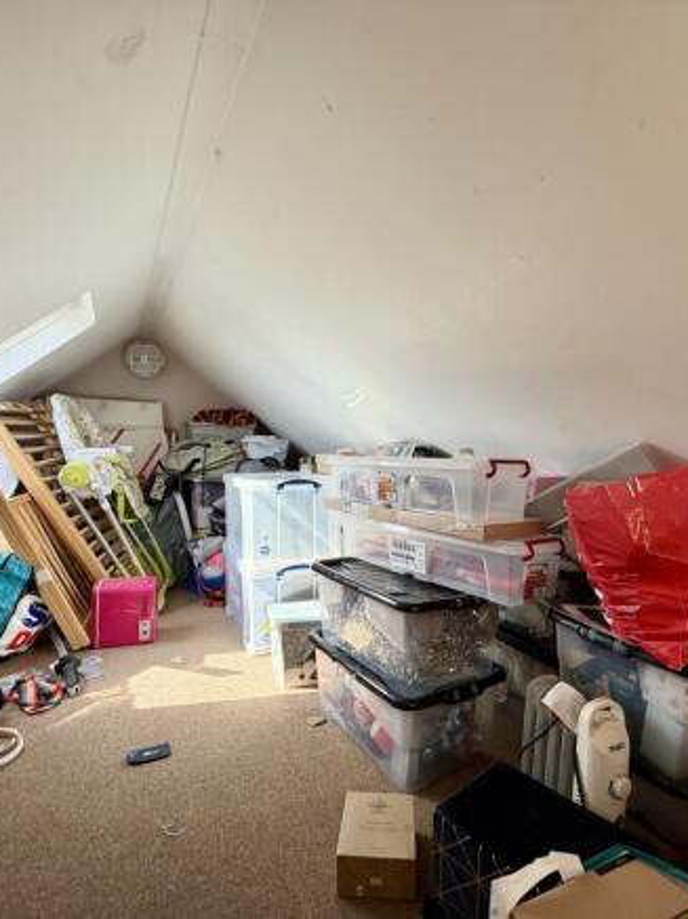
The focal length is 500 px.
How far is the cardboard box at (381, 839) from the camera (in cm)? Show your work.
Edges: (376, 791), (376, 899)
Real size: about 25.7 cm
Apparent size = 899 - 791 = 108 px
Depth = focal length * real size / apparent size = 500 * 25.7 / 108 = 119.0 cm
